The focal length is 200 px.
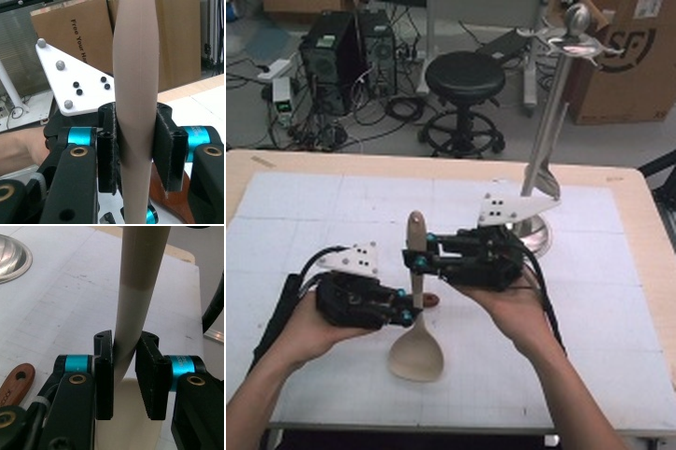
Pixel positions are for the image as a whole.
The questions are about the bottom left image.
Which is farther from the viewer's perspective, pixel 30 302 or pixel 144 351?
pixel 30 302

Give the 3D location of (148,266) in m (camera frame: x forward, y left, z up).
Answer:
(0.069, -0.012, 0.024)

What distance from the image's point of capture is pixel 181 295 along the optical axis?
36.8 cm

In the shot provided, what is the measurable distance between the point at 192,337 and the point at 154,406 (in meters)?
0.250

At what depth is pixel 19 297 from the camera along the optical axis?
0.896ft

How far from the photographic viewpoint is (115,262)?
38.7 cm

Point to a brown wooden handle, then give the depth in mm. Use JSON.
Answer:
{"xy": [13, 385], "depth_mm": 184}

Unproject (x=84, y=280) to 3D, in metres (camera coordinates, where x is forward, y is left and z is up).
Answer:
(0.330, 0.045, 0.094)

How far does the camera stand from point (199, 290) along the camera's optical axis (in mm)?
392

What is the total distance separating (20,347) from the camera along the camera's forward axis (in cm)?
22.6

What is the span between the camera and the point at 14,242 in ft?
1.118

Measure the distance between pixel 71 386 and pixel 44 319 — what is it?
0.703 ft

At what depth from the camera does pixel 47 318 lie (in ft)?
0.858

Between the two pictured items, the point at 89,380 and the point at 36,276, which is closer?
the point at 89,380

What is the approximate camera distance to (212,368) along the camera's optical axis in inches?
43.68

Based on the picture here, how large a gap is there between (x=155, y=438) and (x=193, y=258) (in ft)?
1.552

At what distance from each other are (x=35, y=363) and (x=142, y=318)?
0.166 m
